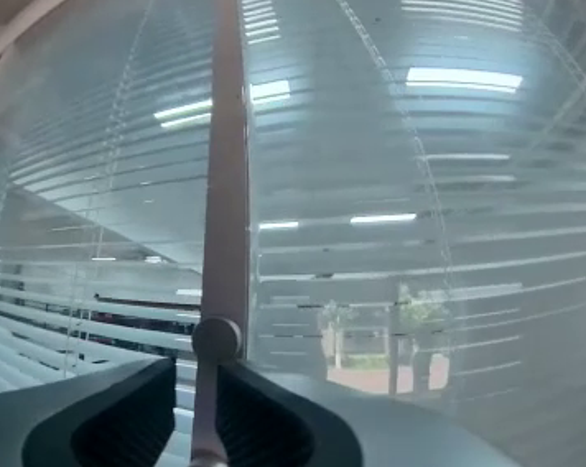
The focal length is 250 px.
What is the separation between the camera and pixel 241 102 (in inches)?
7.74

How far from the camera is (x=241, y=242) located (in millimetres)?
160

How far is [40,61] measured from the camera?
369 millimetres

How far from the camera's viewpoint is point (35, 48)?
1.351 ft

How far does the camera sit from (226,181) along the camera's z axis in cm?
17.3

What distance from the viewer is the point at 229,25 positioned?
0.772 ft

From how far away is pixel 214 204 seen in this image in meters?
0.168

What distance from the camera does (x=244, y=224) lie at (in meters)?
0.164

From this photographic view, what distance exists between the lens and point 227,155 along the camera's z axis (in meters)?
0.180
